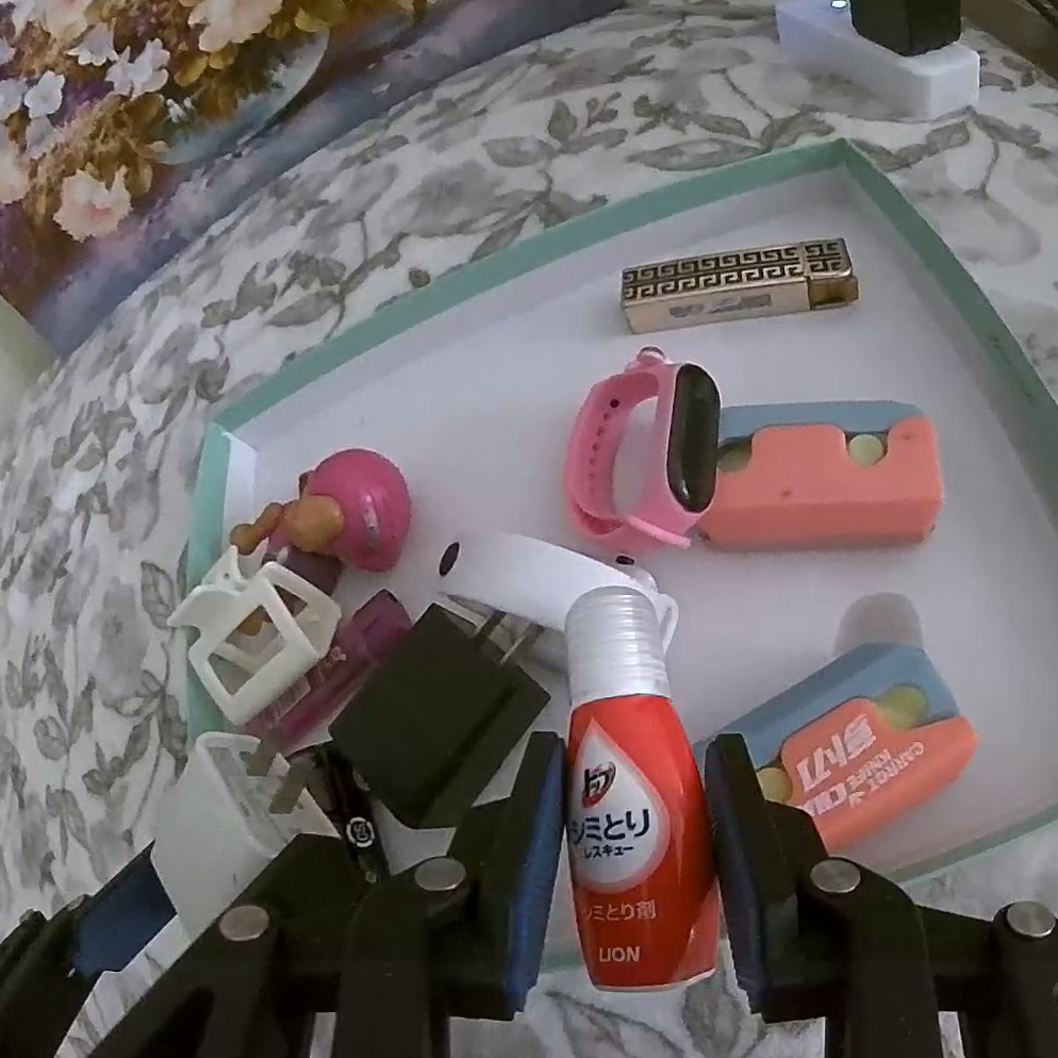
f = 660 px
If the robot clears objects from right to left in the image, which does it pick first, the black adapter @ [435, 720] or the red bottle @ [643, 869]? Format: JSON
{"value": "the red bottle"}
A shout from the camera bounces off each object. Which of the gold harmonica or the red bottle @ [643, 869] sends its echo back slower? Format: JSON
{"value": "the gold harmonica"}
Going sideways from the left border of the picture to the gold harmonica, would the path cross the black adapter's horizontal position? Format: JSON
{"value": "yes"}
